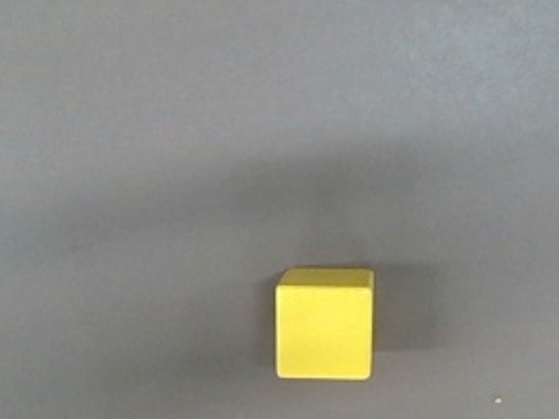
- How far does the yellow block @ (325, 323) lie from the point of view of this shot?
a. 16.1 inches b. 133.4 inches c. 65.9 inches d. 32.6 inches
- a
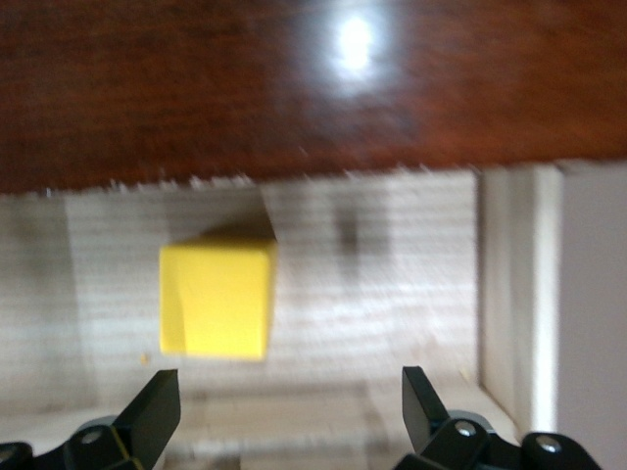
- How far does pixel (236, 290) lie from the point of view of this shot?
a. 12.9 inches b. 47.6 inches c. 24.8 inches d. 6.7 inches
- d
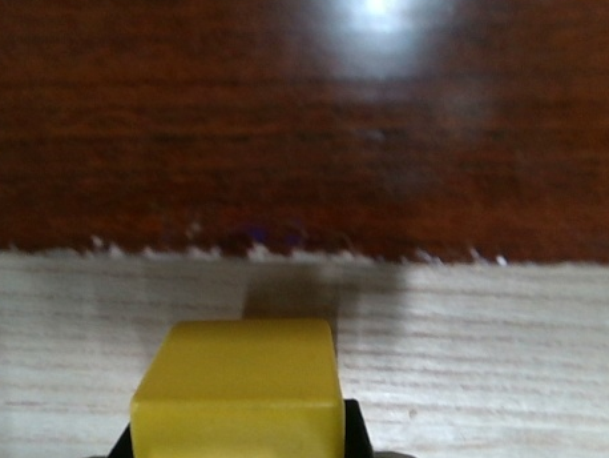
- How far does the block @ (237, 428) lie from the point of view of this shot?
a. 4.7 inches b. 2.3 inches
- a
